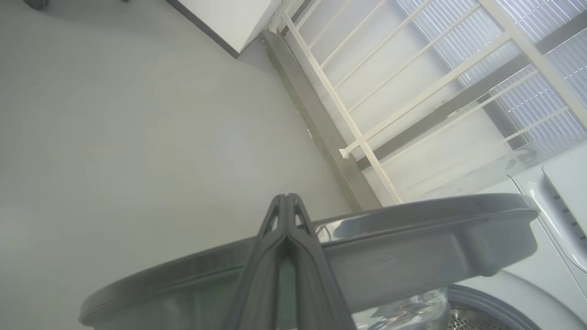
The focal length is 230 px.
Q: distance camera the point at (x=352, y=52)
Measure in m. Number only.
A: 1.107
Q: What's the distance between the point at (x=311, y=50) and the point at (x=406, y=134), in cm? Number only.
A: 70.0
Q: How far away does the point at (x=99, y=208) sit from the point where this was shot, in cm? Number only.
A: 51.7
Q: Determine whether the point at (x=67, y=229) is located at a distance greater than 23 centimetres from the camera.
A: yes
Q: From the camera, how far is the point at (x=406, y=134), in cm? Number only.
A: 101.0
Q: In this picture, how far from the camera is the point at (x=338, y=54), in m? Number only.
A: 1.157
